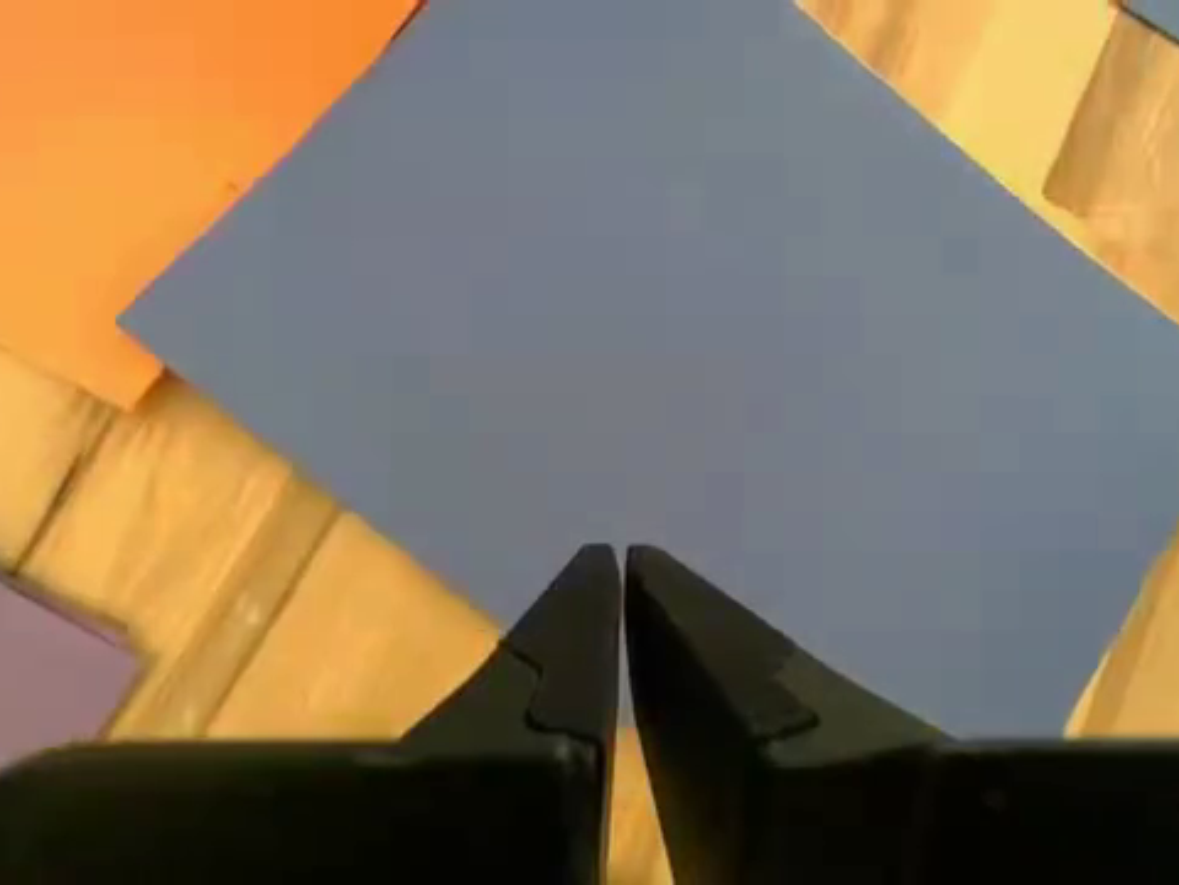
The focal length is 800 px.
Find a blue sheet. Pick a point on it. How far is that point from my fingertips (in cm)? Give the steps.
Where the fingertips would meet: pixel (627, 589), depth ≈ 11.0 cm
Blue sheet: pixel (622, 298), depth ≈ 25.8 cm
Ahead = object depth - fingertip depth = 25.8 - 11.0 = 14.8 cm
Right of the fingertips ≈ 1.2 cm
Down from the fingertips ≈ -6.8 cm
Straight-line distance = √(ahead² + right² + down²) = √(14.8² + 1.2² + (-6.8)²) = 16.3 cm
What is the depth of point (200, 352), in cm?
23.2
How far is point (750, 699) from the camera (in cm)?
6.4
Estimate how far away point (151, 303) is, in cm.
23.1
